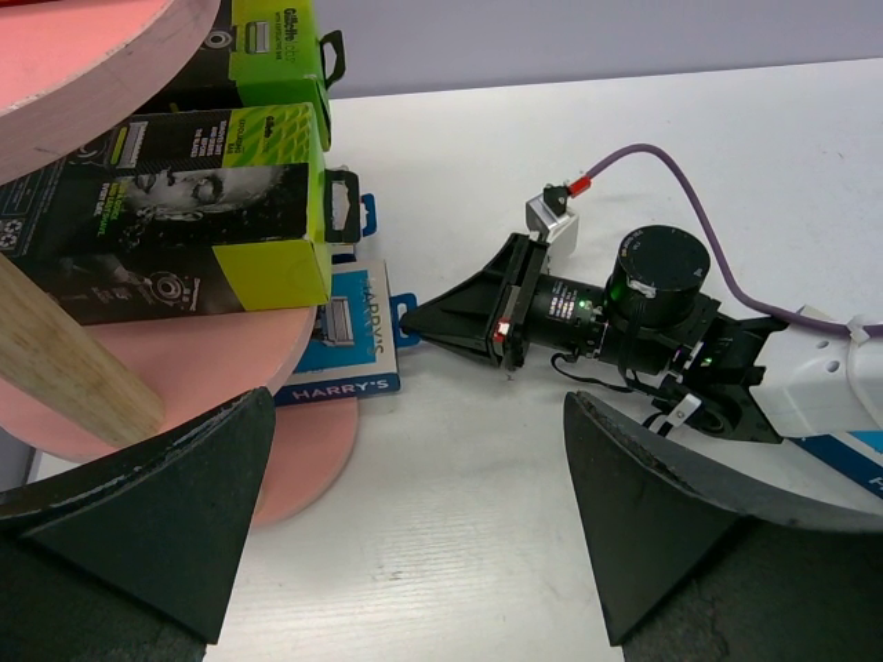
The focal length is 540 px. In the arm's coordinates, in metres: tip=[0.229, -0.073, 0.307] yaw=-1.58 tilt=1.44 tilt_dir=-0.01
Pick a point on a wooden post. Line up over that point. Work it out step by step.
Wooden post: at (53, 362)
Where the gripper would land: (432, 571)
Offset right in the image: about -0.128 m
Offset up in the image: about 0.025 m
Image right, in the arm's axes = (cos(yaw), sin(yaw)) = (cos(-1.58), sin(-1.58)) = (-0.009, -1.000)
Image up, in the arm's axes = (-sin(yaw), cos(yaw)) = (1.000, -0.009)
Move = offset right * image right + offset up * image up = -0.128 * (-0.009, -1.000) + 0.025 * (1.000, -0.009) = (0.026, 0.128) m
Goal = tip + move = (0.229, -0.073) + (0.026, 0.128) = (0.255, 0.055) m
Distance to move = sqrt(0.026^2 + 0.128^2) = 0.131 m
Lined up to begin with (within 0.02 m)? 0.131 >= 0.02, so no
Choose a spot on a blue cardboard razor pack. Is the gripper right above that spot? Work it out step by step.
Blue cardboard razor pack: at (351, 359)
Where the gripper would land: (432, 571)
Offset right in the image: about -0.065 m
Offset up in the image: about 0.143 m
Image right, in the arm's axes = (cos(yaw), sin(yaw)) = (cos(-1.58), sin(-1.58)) = (-0.009, -1.000)
Image up, in the arm's axes = (-sin(yaw), cos(yaw)) = (1.000, -0.009)
Move = offset right * image right + offset up * image up = -0.065 * (-0.009, -1.000) + 0.143 * (1.000, -0.009) = (0.144, 0.064) m
Goal = tip + move = (0.229, -0.073) + (0.144, 0.064) = (0.373, -0.009) m
Distance to move = sqrt(0.144^2 + 0.064^2) = 0.158 m
Lined up (within 0.02 m)? 0.158 >= 0.02, so no
